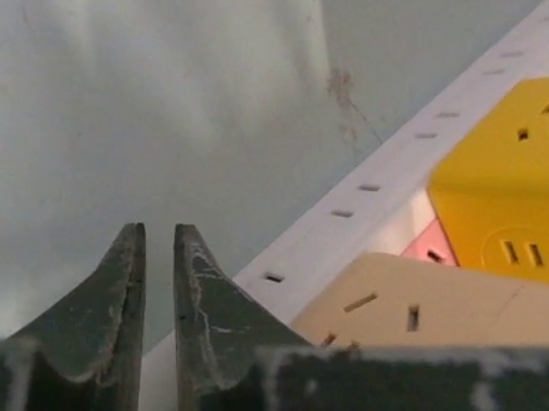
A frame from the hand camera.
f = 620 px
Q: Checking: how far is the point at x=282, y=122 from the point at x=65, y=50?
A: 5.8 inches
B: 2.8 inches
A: B: 2.8 inches
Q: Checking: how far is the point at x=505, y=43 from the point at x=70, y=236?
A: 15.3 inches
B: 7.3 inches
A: B: 7.3 inches
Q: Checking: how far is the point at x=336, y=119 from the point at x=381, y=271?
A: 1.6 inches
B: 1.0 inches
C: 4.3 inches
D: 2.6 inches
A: D: 2.6 inches
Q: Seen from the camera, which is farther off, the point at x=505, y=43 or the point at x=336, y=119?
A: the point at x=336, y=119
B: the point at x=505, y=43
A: B: the point at x=505, y=43
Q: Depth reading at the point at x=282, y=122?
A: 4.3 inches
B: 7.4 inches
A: B: 7.4 inches
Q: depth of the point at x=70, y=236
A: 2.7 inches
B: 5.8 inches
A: B: 5.8 inches
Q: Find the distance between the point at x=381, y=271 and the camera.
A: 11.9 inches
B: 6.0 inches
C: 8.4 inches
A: B: 6.0 inches
